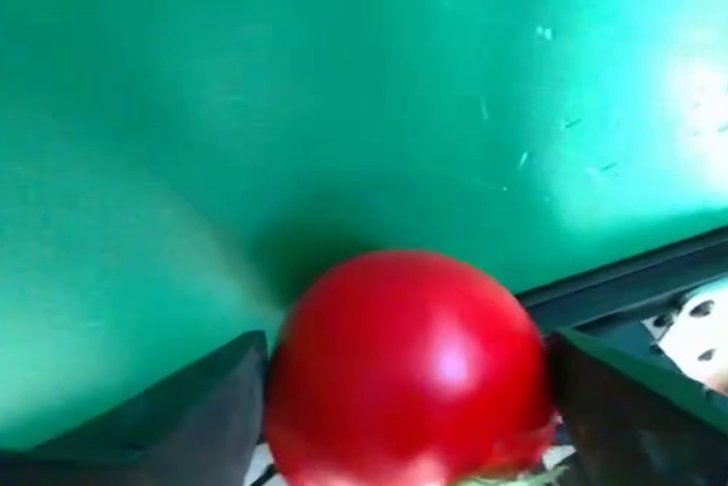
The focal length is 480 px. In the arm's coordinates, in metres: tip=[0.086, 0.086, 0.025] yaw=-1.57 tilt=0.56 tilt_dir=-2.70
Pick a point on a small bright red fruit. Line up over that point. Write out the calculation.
Small bright red fruit: at (406, 379)
Where the gripper would land: (418, 347)
Gap right in the picture: about -0.008 m
Gap up in the picture: about 0.014 m (measured parallel to the ground, though from here the point appears below the landing spot)
Picture right, in the arm's axes = (cos(yaw), sin(yaw)) = (cos(-1.57), sin(-1.57)) = (0.001, -1.000)
Picture up, in the arm's axes = (-sin(yaw), cos(yaw)) = (1.000, 0.001)
Move = gap right * picture right + gap up * picture up = -0.008 * (0.001, -1.000) + 0.014 * (1.000, 0.001) = (0.014, 0.008) m
Target = tip + move = (0.086, 0.086) + (0.014, 0.008) = (0.100, 0.094) m
Length of the move = sqrt(0.014^2 + 0.008^2) = 0.016 m
Already lined up (within 0.02 m)? 0.016 < 0.02, so yes
